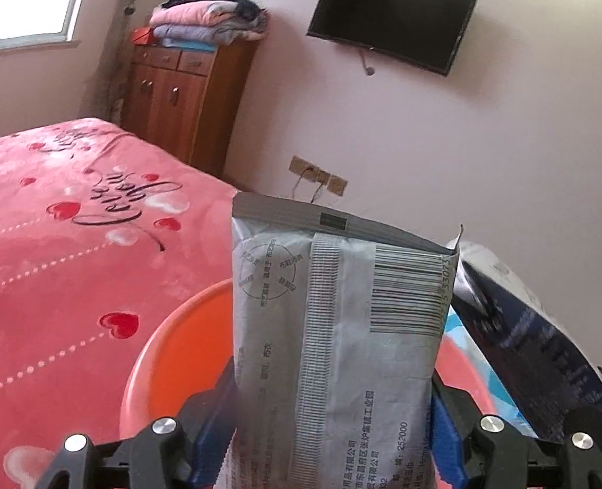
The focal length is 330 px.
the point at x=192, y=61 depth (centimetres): 155.9
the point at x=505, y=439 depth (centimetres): 5.8
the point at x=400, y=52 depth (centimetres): 121.4
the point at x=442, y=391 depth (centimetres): 8.5
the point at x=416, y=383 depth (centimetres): 8.7
